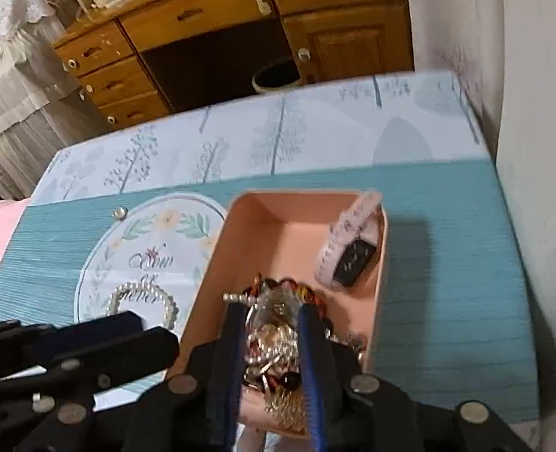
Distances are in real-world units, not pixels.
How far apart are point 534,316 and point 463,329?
0.064 m

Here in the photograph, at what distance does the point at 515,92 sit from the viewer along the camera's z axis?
0.698ft

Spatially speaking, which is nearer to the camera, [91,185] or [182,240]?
[182,240]

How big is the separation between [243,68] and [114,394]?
1.365 m

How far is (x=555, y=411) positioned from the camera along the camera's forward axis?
171 millimetres

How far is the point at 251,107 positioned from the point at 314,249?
0.234 metres

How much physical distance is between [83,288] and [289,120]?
0.999ft

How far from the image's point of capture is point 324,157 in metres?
0.360

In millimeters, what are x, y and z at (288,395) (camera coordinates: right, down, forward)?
(8, 114, 229)

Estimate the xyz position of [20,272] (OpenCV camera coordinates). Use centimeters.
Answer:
(-36.6, 6.8, 42.5)

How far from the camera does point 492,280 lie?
0.239 meters

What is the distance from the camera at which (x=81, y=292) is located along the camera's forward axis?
0.362 metres

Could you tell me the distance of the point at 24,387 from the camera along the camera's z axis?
0.083 metres

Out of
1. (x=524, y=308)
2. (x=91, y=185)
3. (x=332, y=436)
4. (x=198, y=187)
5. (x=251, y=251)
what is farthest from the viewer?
(x=91, y=185)

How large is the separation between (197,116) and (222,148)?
0.306 ft

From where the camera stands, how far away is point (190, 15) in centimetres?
89.5

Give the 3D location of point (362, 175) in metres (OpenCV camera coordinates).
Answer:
(0.079, -0.047, 0.332)

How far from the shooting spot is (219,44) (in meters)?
1.321

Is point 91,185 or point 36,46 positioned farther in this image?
point 36,46

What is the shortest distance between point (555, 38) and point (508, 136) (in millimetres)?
129

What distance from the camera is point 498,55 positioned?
1.058 ft

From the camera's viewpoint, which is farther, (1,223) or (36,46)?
(36,46)

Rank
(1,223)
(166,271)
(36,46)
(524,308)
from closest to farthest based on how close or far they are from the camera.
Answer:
(524,308) < (166,271) < (1,223) < (36,46)
